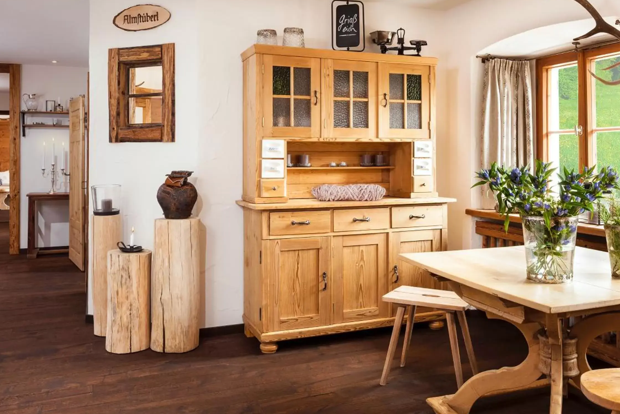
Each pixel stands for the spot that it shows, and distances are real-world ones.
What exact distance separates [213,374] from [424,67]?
267 cm

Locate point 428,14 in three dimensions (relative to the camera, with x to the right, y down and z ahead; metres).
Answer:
(1.01, -1.65, 4.60)

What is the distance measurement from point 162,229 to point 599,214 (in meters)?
2.64

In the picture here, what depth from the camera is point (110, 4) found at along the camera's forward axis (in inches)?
165

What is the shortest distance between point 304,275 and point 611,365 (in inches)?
80.1

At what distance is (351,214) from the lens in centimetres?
384

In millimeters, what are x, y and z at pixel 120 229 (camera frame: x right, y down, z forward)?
(-1423, 172, 4182)

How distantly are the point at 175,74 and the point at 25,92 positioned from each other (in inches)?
184

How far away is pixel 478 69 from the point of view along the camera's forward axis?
4340 mm

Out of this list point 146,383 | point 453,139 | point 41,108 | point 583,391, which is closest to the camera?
point 583,391

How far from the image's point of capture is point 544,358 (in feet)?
7.43

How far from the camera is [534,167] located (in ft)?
14.5

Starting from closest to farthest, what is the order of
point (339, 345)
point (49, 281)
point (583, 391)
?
point (583, 391) → point (339, 345) → point (49, 281)

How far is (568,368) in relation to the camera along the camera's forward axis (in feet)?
7.63

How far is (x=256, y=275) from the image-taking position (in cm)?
378

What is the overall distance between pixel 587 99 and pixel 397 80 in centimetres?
137

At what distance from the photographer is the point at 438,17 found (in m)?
4.63

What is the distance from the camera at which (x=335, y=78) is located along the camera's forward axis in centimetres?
392

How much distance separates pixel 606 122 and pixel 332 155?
1994mm

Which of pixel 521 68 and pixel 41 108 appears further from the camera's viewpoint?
pixel 41 108

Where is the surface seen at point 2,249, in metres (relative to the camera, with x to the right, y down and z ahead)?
(-4.35, 0.61, 7.93)

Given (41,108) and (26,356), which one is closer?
(26,356)

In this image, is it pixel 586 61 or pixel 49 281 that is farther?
pixel 49 281
